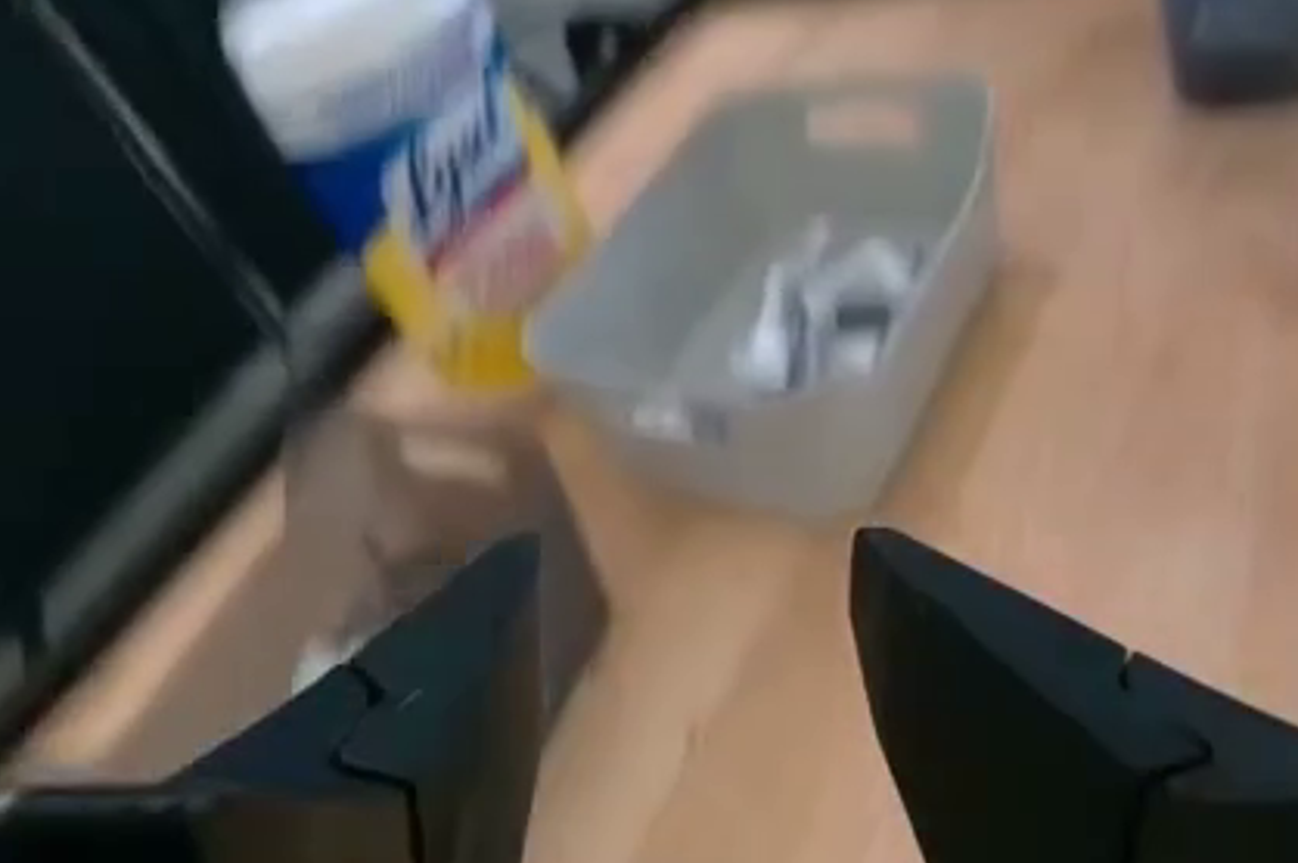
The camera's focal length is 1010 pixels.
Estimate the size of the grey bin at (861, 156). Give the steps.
Physical size ≈ 21.1 cm
Edges: (647, 473), (982, 85)
Size in the image = √((982 − 647)² + (473 − 85)²) = 513 px
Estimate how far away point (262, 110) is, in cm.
40.8
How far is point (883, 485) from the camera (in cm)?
37.7
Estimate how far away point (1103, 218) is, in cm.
43.8
